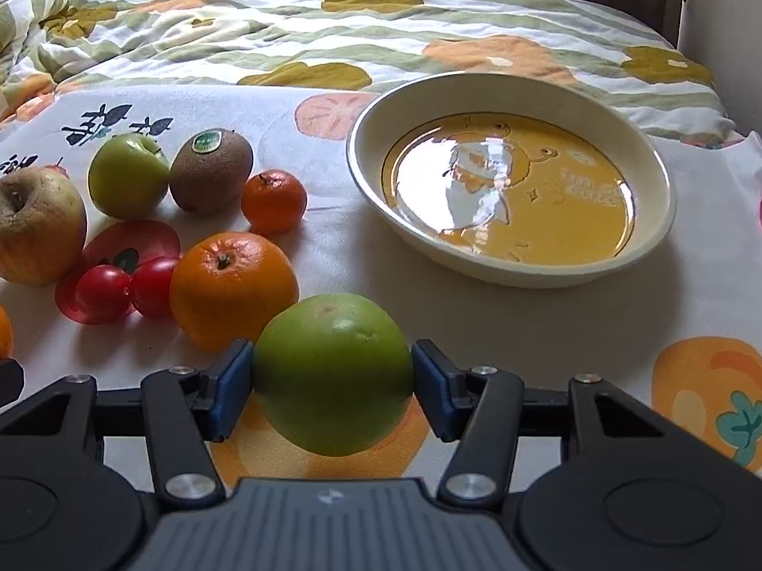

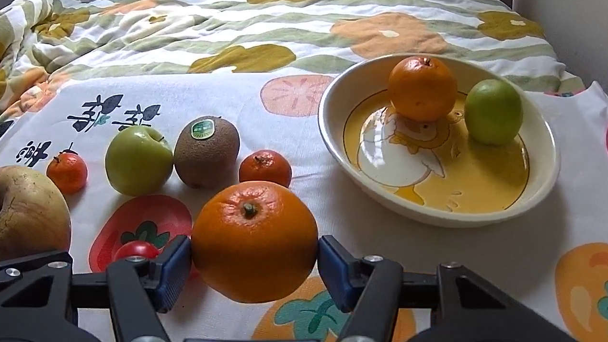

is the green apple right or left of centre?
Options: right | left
left

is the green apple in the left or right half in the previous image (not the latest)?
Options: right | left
left

